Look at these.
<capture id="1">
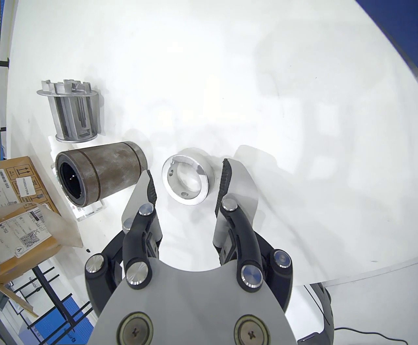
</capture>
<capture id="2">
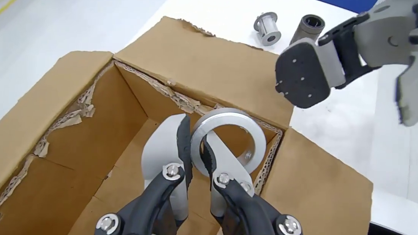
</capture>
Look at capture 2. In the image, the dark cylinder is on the right.
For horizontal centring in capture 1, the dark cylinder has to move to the right.
